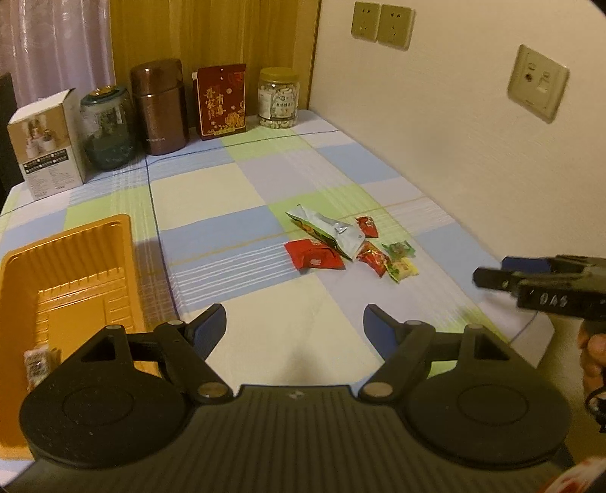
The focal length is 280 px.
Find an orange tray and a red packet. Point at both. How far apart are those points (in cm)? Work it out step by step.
Orange tray: pixel (72, 281), depth: about 29.8 cm
Red packet: pixel (314, 256), depth: about 34.9 cm
Offset in the image plane: about 33.3 cm
Depth offset = 34.9 - 29.8 = 5.1 cm
Distance = sqrt(offset in the image plane^2 + depth offset^2) = sqrt(33.3^2 + 5.1^2) = 33.7 cm
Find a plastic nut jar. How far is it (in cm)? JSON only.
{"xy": [278, 99], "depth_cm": 59.6}
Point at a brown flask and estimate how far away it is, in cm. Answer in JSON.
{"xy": [161, 108], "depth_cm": 47.9}
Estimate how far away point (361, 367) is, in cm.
26.7
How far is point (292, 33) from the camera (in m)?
0.581
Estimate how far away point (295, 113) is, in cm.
64.6
